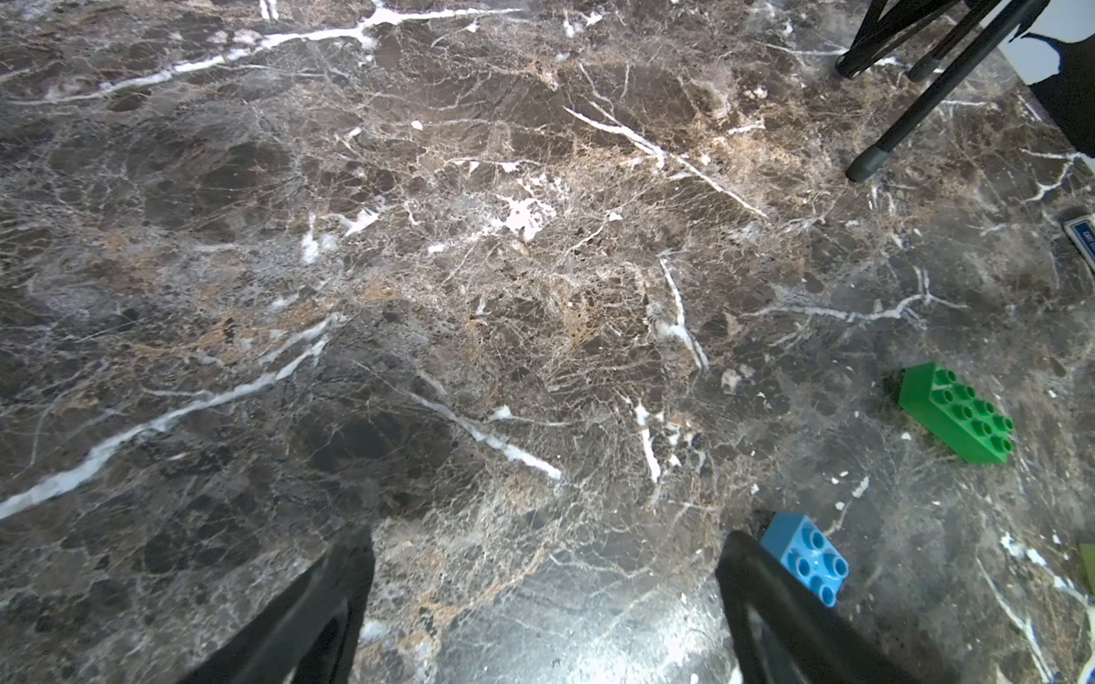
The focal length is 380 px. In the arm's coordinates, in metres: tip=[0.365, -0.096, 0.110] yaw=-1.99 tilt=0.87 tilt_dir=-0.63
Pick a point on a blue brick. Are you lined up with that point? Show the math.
Blue brick: pixel (796, 542)
Going straight down, the gripper lands at: (490, 522)
Error right in the picture ≈ 0.155 m
Error up in the picture ≈ -0.011 m
Picture right, in the arm's axes = (cos(yaw), sin(yaw)) = (cos(-1.99), sin(-1.99)) = (-0.407, -0.913)
Picture up, in the arm's axes = (-sin(yaw), cos(yaw)) = (0.913, -0.407)
Move = error right * picture right + error up * picture up = 0.155 * (-0.407, -0.913) + (-0.011) * (0.913, -0.407) = (-0.073, -0.137) m
Target = tip + move = (0.365, -0.096) + (-0.073, -0.137) = (0.292, -0.233) m
Length of the move = sqrt((-0.073)^2 + (-0.137)^2) = 0.155 m
Lined up (within 0.02 m)? 0.155 >= 0.02, so no
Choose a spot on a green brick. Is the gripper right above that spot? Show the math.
Green brick: pixel (964, 419)
Going straight down, the gripper lands at: (490, 522)
Error right in the picture ≈ 0.302 m
Error up in the picture ≈ 0.052 m
Picture right, in the arm's axes = (cos(yaw), sin(yaw)) = (cos(-1.99), sin(-1.99)) = (-0.407, -0.913)
Picture up, in the arm's axes = (-sin(yaw), cos(yaw)) = (0.913, -0.407)
Move = error right * picture right + error up * picture up = 0.302 * (-0.407, -0.913) + 0.052 * (0.913, -0.407) = (-0.075, -0.297) m
Target = tip + move = (0.365, -0.096) + (-0.075, -0.297) = (0.290, -0.393) m
Length of the move = sqrt((-0.075)^2 + (-0.297)^2) = 0.306 m
Lined up (within 0.02 m)? 0.306 >= 0.02, so no
